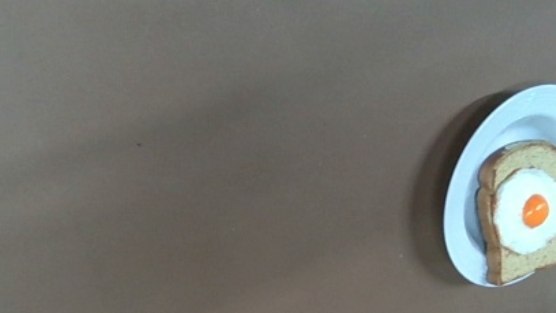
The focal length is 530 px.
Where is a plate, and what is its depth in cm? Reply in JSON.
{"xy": [548, 112], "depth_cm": 53.2}
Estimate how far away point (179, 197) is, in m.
0.43
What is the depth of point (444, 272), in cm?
59.0
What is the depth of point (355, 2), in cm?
44.0
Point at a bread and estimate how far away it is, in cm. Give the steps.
Pixel: (521, 157)
Edges: (515, 142), (533, 271)
Span in pixels = √((533 - 515)² + (271 - 142)²) = 130 px
Real span ≈ 14.2 cm
Distance = focal length · real span / span in pixels = 530 · 14.2 / 130 = 57.9 cm
